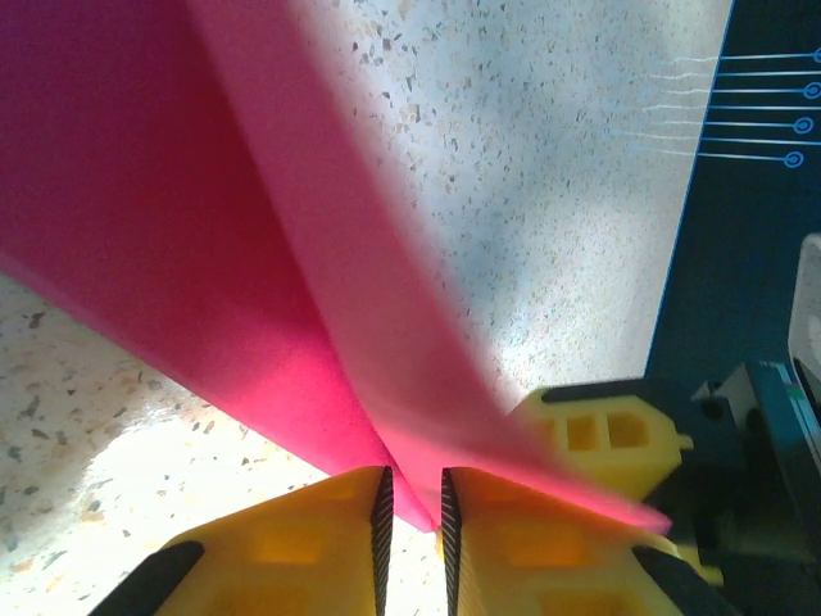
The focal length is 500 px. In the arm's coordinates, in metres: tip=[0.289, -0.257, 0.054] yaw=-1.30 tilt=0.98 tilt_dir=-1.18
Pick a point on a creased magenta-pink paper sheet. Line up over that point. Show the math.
Creased magenta-pink paper sheet: at (195, 204)
Where the gripper would land: (269, 418)
Offset right in the image ≈ -0.013 m
Offset up in the image ≈ 0.051 m
Image right, in the arm's axes = (cos(yaw), sin(yaw)) = (cos(-1.30), sin(-1.30)) = (0.267, -0.964)
Image up, in the arm's axes = (-sin(yaw), cos(yaw)) = (0.964, 0.267)
Move = offset right * image right + offset up * image up = -0.013 * (0.267, -0.964) + 0.051 * (0.964, 0.267) = (0.046, 0.026) m
Target = tip + move = (0.289, -0.257) + (0.046, 0.026) = (0.335, -0.231) m
Length of the move = sqrt(0.046^2 + 0.026^2) = 0.053 m
Lined up before moving (within 0.02 m)? 0.053 >= 0.02, so no
